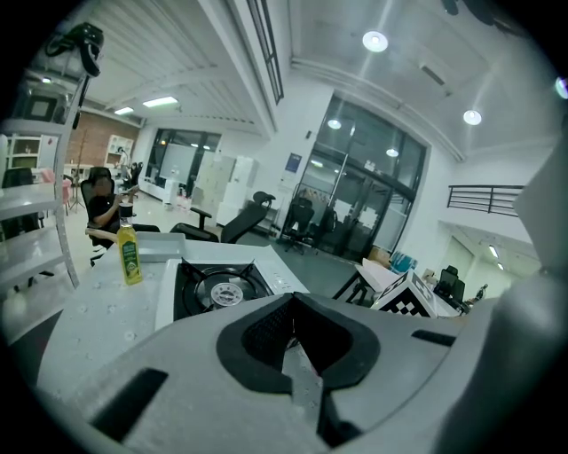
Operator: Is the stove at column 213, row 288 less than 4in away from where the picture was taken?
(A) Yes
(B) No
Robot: B
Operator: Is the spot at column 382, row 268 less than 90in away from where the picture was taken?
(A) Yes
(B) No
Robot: A
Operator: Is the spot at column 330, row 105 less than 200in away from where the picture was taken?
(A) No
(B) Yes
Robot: B
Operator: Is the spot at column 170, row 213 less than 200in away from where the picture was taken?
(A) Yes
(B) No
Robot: A
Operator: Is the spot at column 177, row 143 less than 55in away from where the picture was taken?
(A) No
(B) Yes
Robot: A
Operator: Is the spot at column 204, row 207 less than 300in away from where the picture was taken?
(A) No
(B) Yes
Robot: B
